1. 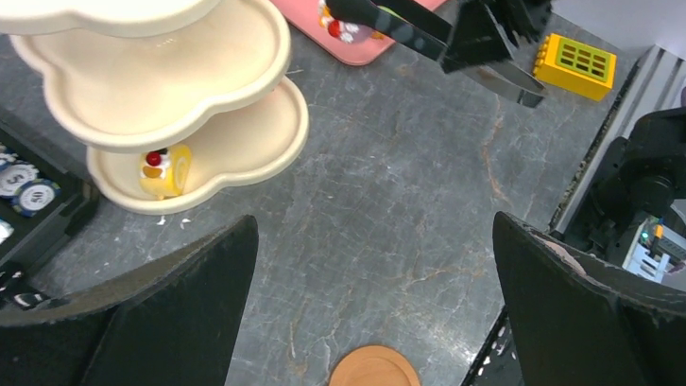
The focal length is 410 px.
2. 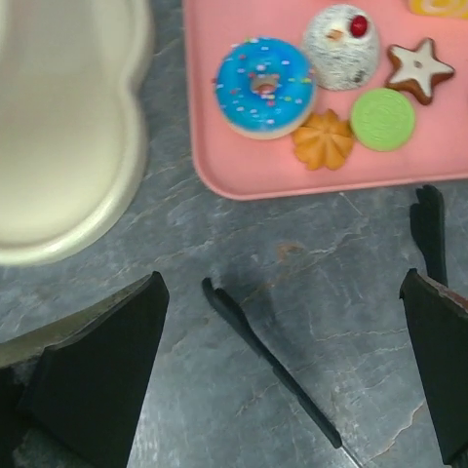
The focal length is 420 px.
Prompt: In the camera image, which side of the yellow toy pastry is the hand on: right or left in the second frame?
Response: Left.

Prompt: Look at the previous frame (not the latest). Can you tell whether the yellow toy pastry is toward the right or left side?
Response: Left.

